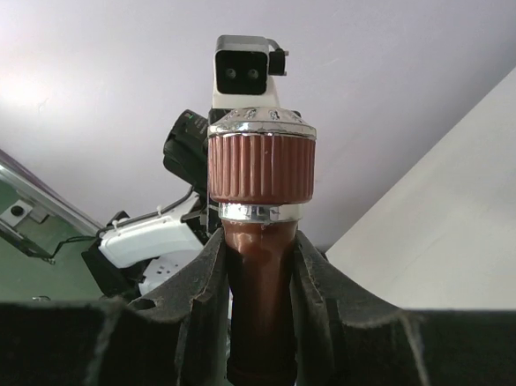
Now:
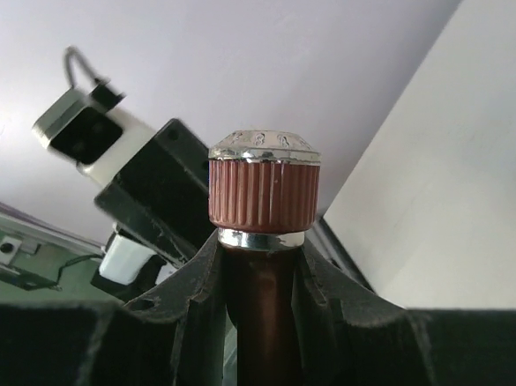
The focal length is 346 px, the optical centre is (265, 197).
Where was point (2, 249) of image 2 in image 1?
[12, 211]
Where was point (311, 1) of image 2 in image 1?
[360, 51]
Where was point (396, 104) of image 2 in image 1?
[418, 163]
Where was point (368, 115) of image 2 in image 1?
[388, 167]
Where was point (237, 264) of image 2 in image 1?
moved
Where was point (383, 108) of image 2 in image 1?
[404, 164]
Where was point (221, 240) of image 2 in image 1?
moved
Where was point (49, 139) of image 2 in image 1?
moved
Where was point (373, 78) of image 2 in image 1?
[401, 134]
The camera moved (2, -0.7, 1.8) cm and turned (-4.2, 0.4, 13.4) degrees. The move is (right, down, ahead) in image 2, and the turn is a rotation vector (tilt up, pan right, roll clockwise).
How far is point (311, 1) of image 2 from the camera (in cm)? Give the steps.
Same point in image 1: (360, 51)
Lens distortion: small
With the camera's turn undone = (360, 51) rotated by (4.2, -0.4, -13.4) degrees = (320, 2)
Disparity in x = 320 - 311 = 9 px, too small to triangulate
Estimated depth ≈ 66.8 cm
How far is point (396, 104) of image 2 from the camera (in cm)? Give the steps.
Same point in image 1: (418, 163)
Lens distortion: small
With the camera's turn undone = (418, 163) rotated by (4.2, -0.4, -13.4) degrees = (402, 103)
Disparity in x = 402 - 396 = 6 px, too small to triangulate
Estimated depth ≈ 69.6 cm
